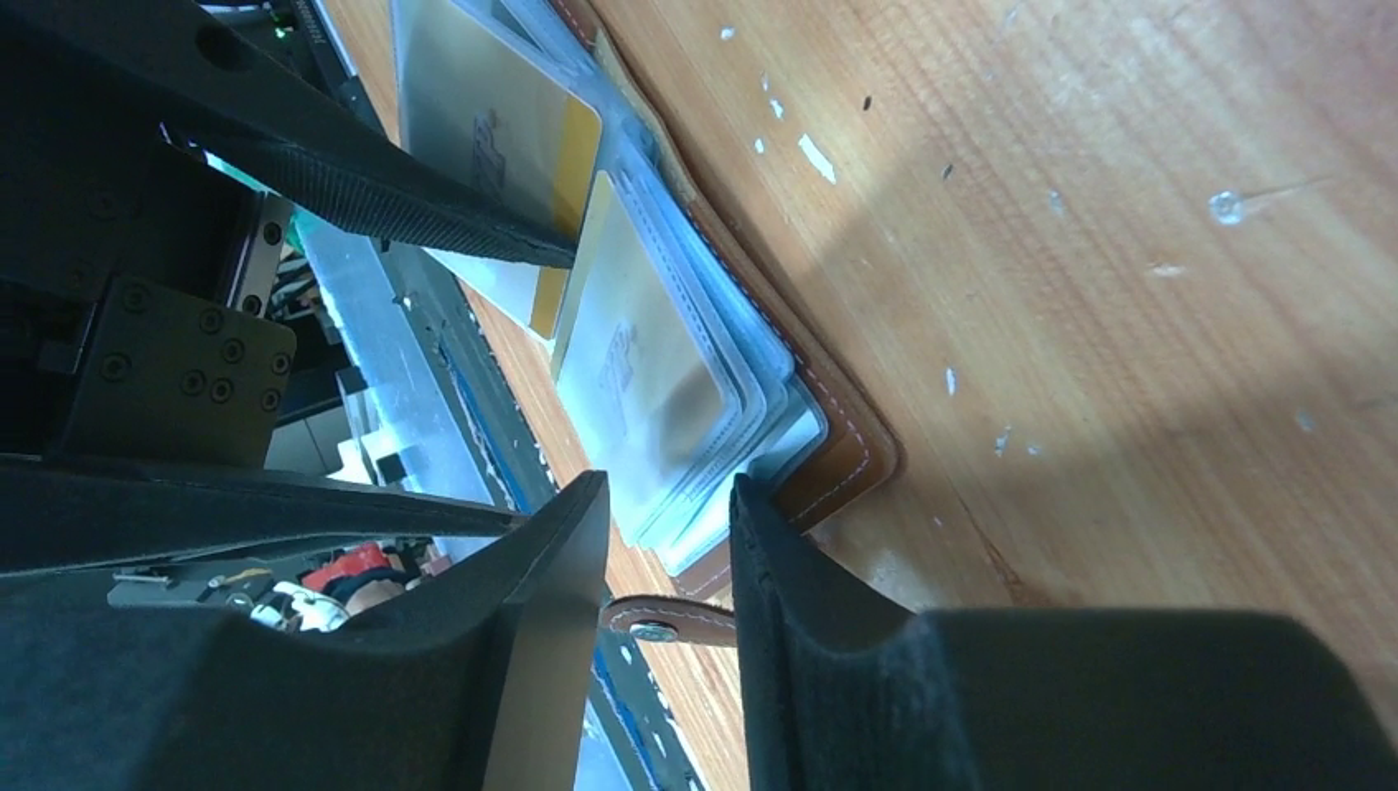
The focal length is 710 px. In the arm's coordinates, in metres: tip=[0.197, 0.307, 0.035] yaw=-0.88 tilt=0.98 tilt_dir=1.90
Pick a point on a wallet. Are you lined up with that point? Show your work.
Wallet: pixel (851, 462)
Where the gripper would land if lowered straight down: (669, 482)
Error right in the image ≈ 0.036 m
Error up in the image ≈ 0.023 m
Image right, in the arm's axes = (cos(yaw), sin(yaw)) = (cos(-0.88), sin(-0.88)) = (0.637, -0.771)
Image up, in the arm's axes = (-sin(yaw), cos(yaw)) = (0.771, 0.637)
Move = error right · image right + error up · image up = 0.036 · (0.637, -0.771) + 0.023 · (0.771, 0.637) = (0.041, -0.013) m
Goal = tip + move = (0.197, 0.307) + (0.041, -0.013) = (0.238, 0.294) m
Length of the move = √(0.041² + (-0.013)²) = 0.043 m
Lined up (within 0.02 m)? 0.043 ≥ 0.02, so no
